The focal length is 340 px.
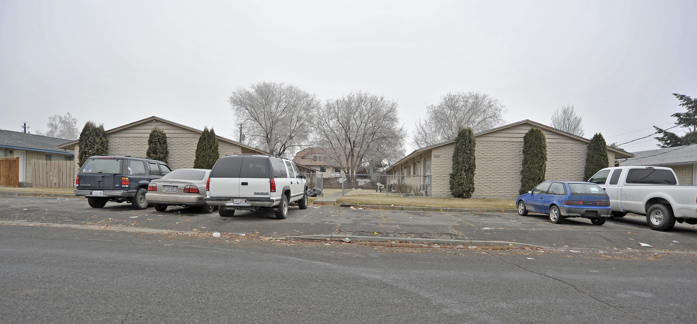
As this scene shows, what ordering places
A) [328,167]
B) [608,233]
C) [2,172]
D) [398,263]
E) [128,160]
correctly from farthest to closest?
[328,167] → [2,172] → [128,160] → [608,233] → [398,263]

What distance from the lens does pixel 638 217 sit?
1327cm

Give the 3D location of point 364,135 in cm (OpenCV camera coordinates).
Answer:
(195, -332, 4256)

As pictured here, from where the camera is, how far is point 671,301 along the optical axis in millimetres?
4070

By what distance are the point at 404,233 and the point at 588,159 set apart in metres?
16.0

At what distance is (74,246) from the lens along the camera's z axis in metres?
6.18

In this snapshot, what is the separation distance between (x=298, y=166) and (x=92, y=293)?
40845 mm

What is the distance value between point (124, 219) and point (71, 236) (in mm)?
2507

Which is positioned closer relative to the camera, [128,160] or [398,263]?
[398,263]

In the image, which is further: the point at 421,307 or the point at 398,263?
the point at 398,263

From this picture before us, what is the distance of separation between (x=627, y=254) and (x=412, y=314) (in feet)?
20.9

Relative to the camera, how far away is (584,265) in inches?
235

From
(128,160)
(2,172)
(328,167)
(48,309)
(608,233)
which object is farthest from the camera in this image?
(328,167)

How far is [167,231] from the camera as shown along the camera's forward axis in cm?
847

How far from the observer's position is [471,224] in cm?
995

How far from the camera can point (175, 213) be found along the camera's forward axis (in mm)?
11078

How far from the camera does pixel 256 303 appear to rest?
3709mm

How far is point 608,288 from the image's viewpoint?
4.59m

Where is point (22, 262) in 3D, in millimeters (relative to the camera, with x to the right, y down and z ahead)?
(-4737, 1456, 4961)

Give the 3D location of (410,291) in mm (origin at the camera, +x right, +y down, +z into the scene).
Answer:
(780, 1619, 4266)

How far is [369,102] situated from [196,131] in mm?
24488

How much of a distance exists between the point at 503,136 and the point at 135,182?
18.2 metres

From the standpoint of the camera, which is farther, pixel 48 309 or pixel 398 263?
pixel 398 263
